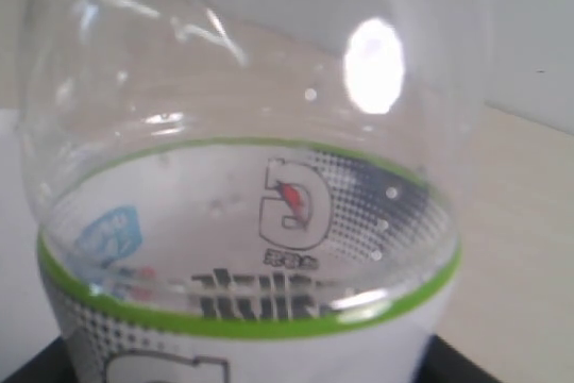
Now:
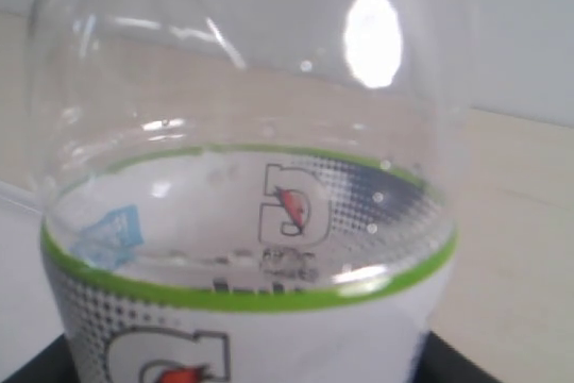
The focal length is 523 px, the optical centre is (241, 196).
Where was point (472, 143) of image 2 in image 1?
[554, 169]
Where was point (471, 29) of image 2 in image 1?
[573, 49]
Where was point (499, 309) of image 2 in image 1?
[569, 353]
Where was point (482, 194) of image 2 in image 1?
[560, 226]
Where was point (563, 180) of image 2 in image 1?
out of view
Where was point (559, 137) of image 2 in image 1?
out of view
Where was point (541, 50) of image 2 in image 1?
out of view
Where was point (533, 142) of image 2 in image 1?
out of view
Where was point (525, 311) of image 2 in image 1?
out of view
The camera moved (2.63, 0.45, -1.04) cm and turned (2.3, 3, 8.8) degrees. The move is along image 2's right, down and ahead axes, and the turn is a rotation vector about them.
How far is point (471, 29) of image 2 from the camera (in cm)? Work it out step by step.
Same point in image 1: (573, 49)
Lens distortion: small
With the camera's turn undone = (573, 49) rotated by (-2.3, -3, -8.8) degrees = (509, 31)
Disparity in x = 509 − 471 = 38 px
Pixels from centre = 509 − 241 = 268 px
Depth = (focal length × move right − pixels from centre × move ahead) / disparity = (523 × 2.63 − 268 × (-1.04)) / 38 = (1375.49 − (-278.72)) / 38 = 1654.21 / 38 = 43.5 cm
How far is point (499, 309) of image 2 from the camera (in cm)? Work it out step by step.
Same point in image 1: (569, 353)
Lens distortion: small
With the camera's turn undone = (569, 353) rotated by (-2.3, -3, -8.8) degrees = (556, 322)
Disparity in x = 556 − 499 = 57 px
Pixels from centre = 556 − 241 = 315 px
Depth = (focal length × move right − pixels from centre × move ahead) / disparity = (523 × 2.63 − 315 × (-1.04)) / 57 = (1375.49 − (-327.6)) / 57 = 1703.09 / 57 = 29.9 cm
